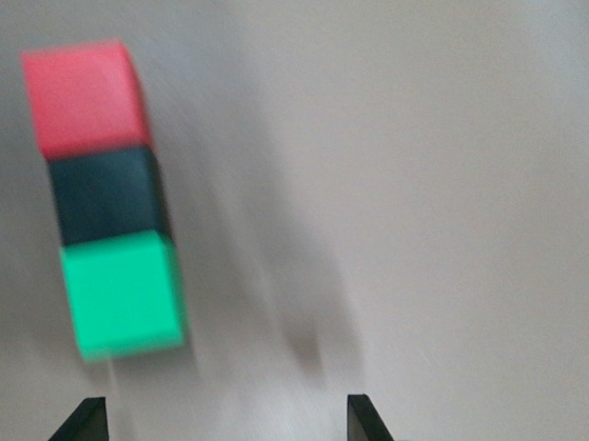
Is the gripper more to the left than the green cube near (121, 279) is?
No
